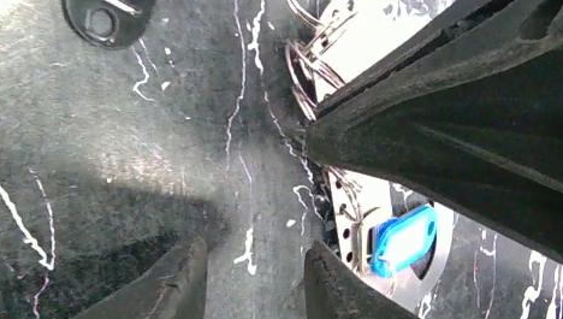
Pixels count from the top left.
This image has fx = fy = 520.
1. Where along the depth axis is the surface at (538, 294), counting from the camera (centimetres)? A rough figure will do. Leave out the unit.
33
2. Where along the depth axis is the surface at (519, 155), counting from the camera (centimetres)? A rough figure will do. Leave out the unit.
12
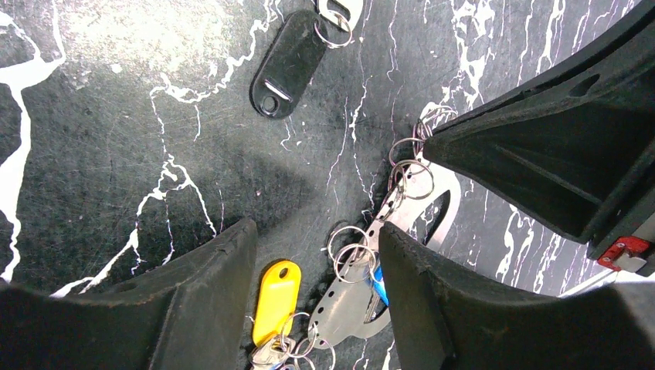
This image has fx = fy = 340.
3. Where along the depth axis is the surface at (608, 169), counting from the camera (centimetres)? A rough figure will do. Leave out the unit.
12
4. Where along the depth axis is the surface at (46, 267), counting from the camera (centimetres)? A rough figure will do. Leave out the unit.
11
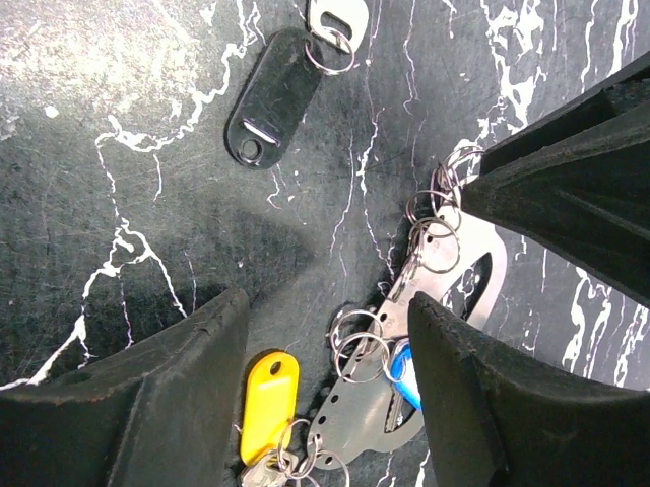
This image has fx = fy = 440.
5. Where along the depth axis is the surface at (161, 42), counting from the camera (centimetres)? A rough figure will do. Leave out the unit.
12
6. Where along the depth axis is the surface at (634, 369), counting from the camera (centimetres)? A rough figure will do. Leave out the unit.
40
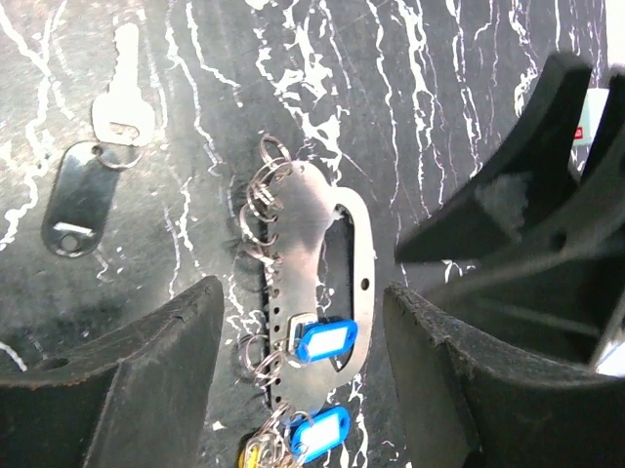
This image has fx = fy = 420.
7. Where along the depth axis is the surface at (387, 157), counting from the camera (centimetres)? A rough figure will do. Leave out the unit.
29
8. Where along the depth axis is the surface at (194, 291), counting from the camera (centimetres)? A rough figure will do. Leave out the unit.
13
